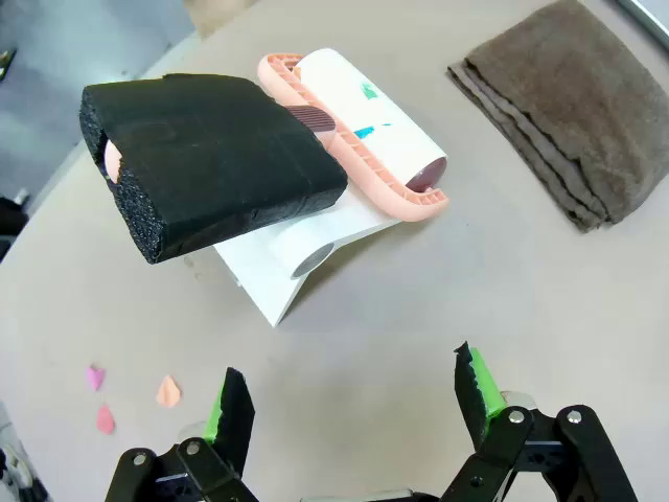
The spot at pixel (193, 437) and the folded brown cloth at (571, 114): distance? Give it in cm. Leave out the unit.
29.7
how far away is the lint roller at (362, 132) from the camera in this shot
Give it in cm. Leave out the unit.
18.7
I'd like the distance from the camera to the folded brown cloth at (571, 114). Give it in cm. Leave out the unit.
22.6
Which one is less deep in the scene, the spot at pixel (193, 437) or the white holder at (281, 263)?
spot at pixel (193, 437)
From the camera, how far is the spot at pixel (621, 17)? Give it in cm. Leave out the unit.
23.7
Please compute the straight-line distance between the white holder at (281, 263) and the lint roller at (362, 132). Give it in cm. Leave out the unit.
8.2
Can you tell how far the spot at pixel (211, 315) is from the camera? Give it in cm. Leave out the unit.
25.1
